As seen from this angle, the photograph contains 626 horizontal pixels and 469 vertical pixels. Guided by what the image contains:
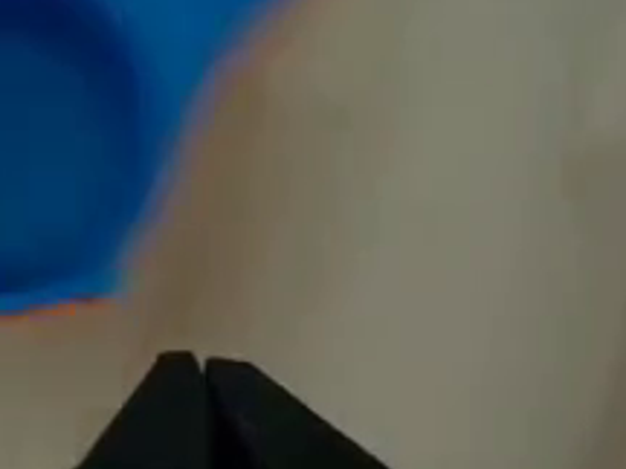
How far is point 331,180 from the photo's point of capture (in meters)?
0.266

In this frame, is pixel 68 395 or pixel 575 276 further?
pixel 575 276

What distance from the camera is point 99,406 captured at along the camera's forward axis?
0.245 m

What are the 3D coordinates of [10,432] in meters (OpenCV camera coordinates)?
(-0.080, 0.053, 0.239)

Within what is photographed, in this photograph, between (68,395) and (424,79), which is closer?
(68,395)

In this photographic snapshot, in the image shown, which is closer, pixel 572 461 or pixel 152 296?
pixel 152 296

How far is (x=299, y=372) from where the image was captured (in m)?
0.260

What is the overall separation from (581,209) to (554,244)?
1.3 cm

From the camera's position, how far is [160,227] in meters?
0.253

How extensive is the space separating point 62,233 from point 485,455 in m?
0.139

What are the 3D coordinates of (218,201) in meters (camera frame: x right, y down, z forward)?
(-0.027, -0.009, 0.258)

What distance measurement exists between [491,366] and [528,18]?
10.0 cm

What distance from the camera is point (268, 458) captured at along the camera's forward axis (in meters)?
0.079

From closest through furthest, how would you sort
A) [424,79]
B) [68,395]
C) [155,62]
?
[155,62], [68,395], [424,79]

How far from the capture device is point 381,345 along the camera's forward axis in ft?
0.874

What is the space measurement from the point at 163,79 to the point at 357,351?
0.106 m

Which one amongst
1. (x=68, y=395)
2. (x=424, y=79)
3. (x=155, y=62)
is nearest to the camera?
(x=155, y=62)

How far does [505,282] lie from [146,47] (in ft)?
0.434

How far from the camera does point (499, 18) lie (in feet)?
0.928

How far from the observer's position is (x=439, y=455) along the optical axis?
26.8cm

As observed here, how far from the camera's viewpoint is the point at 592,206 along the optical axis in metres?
0.286

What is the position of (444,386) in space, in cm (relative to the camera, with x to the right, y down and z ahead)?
(3.5, 4.2, 27.0)

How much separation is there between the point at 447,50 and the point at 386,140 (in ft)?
0.104
